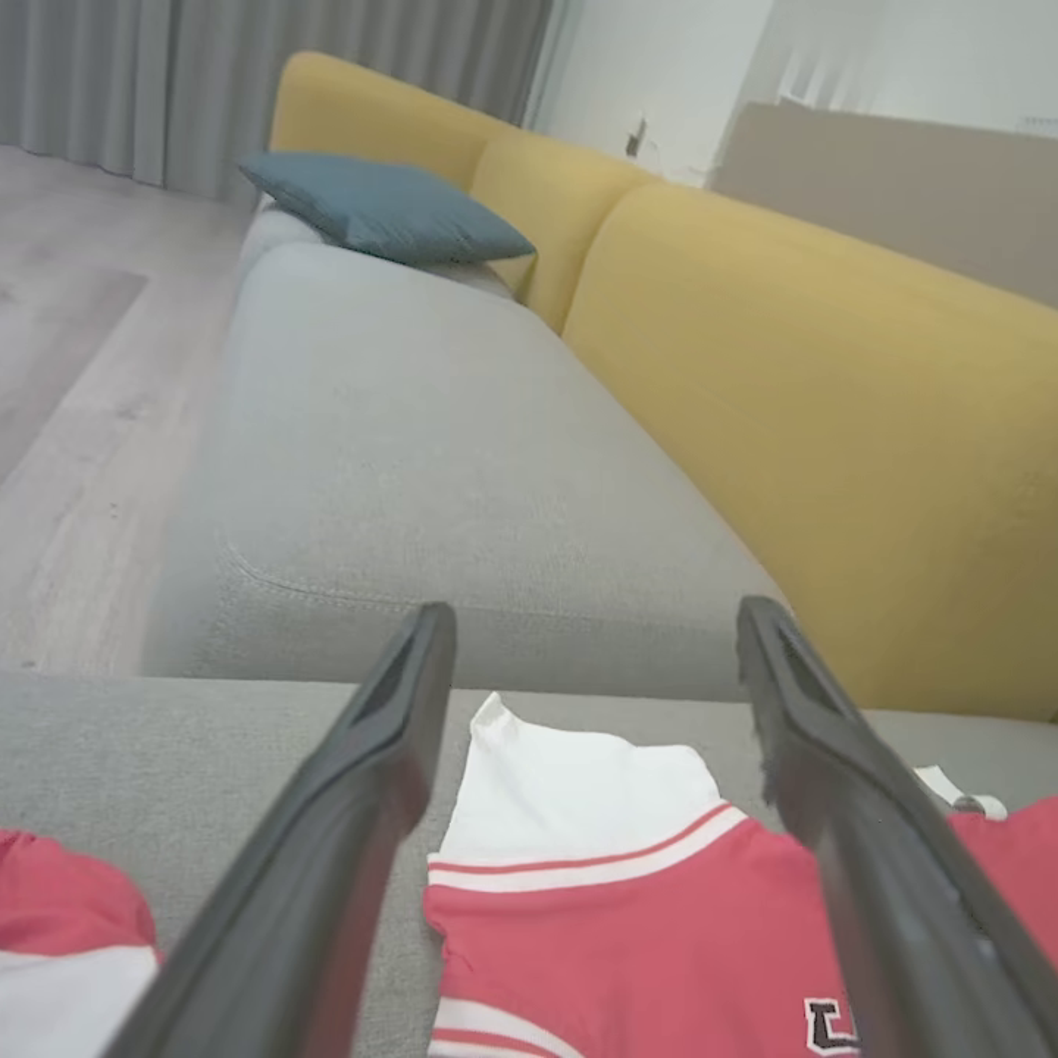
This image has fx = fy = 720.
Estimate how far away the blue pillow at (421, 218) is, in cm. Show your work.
Real span ≈ 62.7 cm
Edge pixels: (244, 172), (532, 247)
Span in pixels = sqrt((532 - 244)^2 + (247 - 172)^2) = 298 px
Distance = focal length * real span / span in pixels = 720 * 62.7 / 298 = 151.5 cm
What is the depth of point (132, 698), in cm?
32.9
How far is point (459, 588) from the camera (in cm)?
54.0
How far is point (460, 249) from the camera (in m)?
1.519
